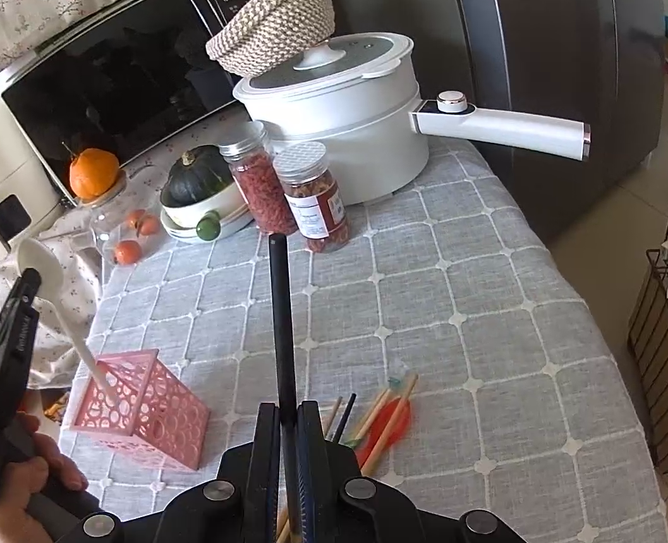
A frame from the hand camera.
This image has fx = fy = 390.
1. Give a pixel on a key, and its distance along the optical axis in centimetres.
I can't tell, because I don't see any key.
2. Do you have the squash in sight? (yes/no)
yes
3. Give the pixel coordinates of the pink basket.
(143, 414)
